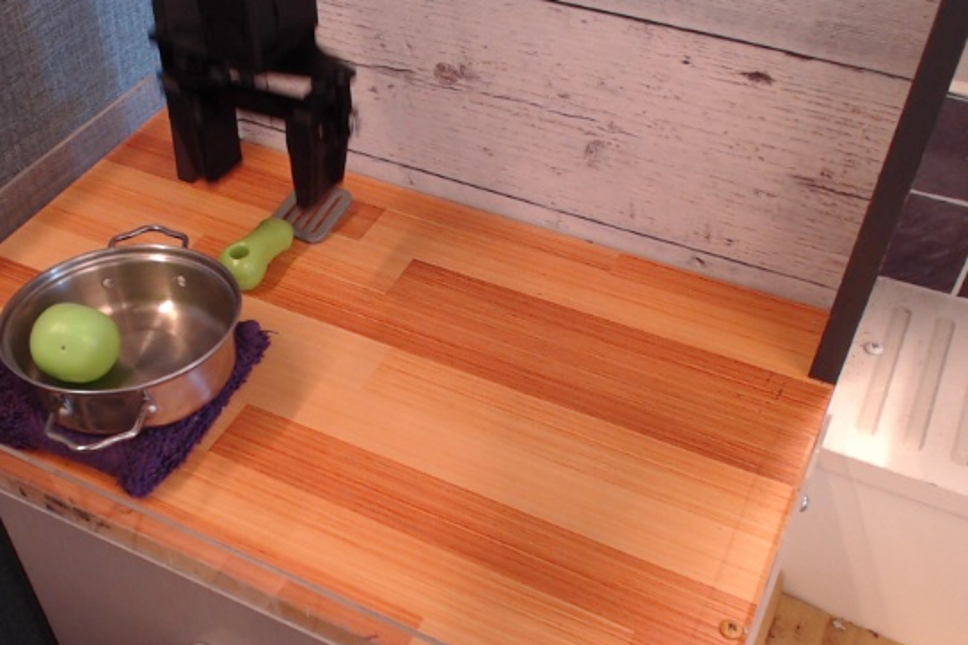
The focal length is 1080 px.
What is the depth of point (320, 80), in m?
0.435
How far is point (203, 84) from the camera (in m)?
0.473
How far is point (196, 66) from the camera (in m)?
0.475
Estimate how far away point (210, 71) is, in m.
0.480
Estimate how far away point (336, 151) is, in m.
0.479
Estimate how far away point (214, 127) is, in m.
0.493
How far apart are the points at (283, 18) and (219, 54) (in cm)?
3.0
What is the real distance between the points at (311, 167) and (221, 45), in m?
0.061
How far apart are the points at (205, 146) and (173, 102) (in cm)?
2.5
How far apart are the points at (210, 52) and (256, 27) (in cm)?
2.9
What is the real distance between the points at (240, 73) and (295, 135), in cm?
3.4
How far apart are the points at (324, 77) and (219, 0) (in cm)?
5.1
